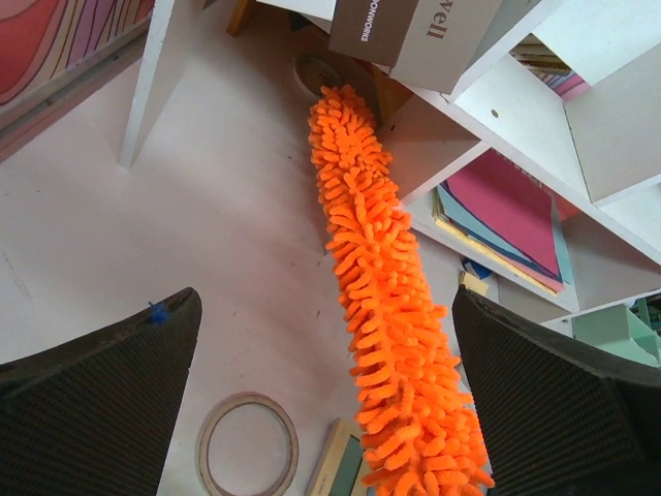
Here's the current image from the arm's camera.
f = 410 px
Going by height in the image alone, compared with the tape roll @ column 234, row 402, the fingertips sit higher.
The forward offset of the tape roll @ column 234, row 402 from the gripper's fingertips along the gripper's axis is 4 cm.
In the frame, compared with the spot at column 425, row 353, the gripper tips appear higher.
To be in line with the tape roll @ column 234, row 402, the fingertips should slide 8 cm left.
